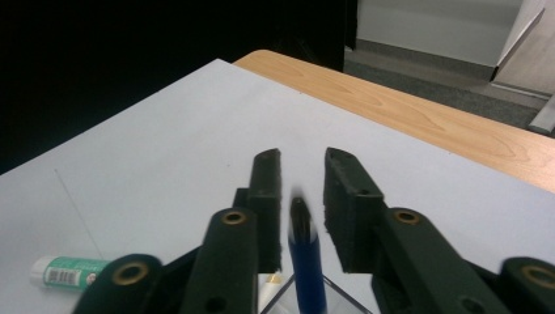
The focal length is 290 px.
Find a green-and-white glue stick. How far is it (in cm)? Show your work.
Location: (58, 271)
Opposite edges: (68, 287), (70, 257)
Span in pixels = √((70 - 68)² + (287 - 257)²) = 30 px
Actual span ≈ 2.3 cm
Depth = focal length × actual span / span in pixels = 290 × 2.3 / 30 = 22.2 cm
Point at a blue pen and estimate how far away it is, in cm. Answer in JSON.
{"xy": [303, 241], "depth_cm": 8.6}
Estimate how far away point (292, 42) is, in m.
1.342
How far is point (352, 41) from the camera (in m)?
1.782
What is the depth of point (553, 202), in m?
0.230
